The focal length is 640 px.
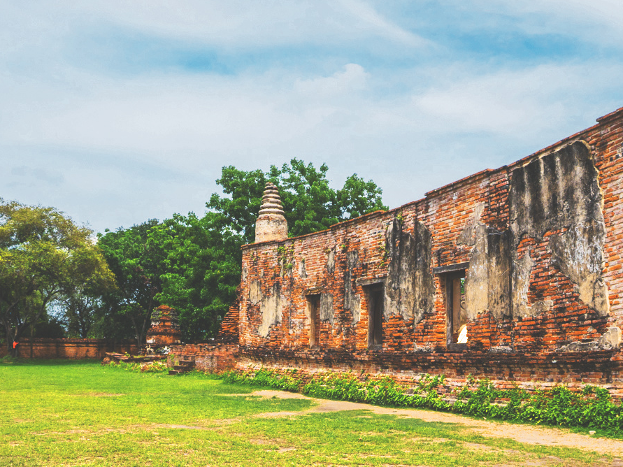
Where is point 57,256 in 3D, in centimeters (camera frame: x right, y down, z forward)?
(-1038, 96, 2818)

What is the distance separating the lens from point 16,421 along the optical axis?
851cm

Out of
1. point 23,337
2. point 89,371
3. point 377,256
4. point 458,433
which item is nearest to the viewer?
point 458,433

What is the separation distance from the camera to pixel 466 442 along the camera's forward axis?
668cm

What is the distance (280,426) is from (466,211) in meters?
4.67

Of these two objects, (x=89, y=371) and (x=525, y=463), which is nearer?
(x=525, y=463)

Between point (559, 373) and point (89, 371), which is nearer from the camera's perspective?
point (559, 373)

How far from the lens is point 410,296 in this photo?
11559 millimetres

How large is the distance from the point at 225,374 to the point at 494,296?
1047 cm

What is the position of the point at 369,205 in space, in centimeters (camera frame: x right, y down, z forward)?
(264, -126, 2849)

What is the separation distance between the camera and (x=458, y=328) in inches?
465

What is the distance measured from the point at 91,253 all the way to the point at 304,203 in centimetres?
970

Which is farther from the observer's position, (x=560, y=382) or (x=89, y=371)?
(x=89, y=371)

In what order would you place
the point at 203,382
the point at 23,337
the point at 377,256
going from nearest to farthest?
the point at 377,256
the point at 203,382
the point at 23,337

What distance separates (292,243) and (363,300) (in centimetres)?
361

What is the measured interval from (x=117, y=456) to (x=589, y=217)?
6.09 m

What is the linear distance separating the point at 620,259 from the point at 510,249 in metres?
2.10

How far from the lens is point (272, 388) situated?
1526 centimetres

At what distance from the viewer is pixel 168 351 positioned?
921 inches

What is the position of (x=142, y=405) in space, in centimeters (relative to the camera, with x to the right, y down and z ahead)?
(-269, 279, 1075)

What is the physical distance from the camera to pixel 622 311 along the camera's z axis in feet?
23.9

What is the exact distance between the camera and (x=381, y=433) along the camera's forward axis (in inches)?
291

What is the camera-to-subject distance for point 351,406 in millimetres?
11051
